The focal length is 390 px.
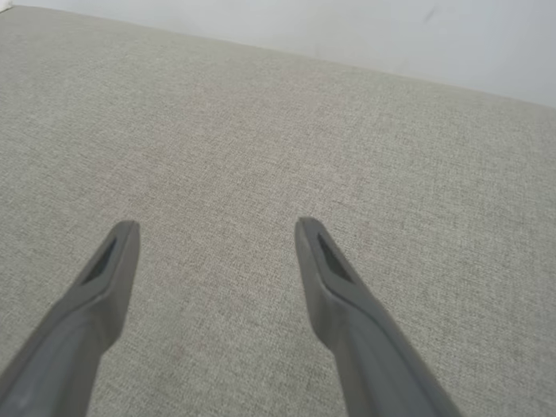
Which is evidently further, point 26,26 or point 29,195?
point 26,26

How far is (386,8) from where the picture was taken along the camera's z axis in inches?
18.35

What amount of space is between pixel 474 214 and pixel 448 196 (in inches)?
0.62

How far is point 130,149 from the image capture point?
226 mm

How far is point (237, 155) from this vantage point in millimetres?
227

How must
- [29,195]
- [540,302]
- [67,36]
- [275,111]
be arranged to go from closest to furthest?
[540,302]
[29,195]
[275,111]
[67,36]

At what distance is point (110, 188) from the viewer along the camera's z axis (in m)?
0.202

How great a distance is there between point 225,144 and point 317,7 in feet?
1.122

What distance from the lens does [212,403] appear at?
0.135 m

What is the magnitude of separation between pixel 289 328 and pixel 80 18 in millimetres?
416

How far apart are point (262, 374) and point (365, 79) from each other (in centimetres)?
25.1

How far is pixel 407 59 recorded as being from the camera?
491 millimetres

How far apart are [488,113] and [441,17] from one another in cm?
22.2

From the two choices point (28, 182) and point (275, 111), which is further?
point (275, 111)

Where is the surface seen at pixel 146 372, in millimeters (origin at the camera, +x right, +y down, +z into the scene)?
(-50, 63, 140)

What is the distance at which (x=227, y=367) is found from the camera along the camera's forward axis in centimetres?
14.4

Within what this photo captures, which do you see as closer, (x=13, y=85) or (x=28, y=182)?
(x=28, y=182)

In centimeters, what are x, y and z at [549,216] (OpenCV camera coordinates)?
(13.6, 0.4, 20.9)

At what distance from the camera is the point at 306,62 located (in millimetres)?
338

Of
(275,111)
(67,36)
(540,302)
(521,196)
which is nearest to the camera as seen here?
(540,302)

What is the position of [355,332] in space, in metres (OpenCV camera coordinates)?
(0.015, 0.024, 0.077)

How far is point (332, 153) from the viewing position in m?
0.234

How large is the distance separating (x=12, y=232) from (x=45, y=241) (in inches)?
0.80
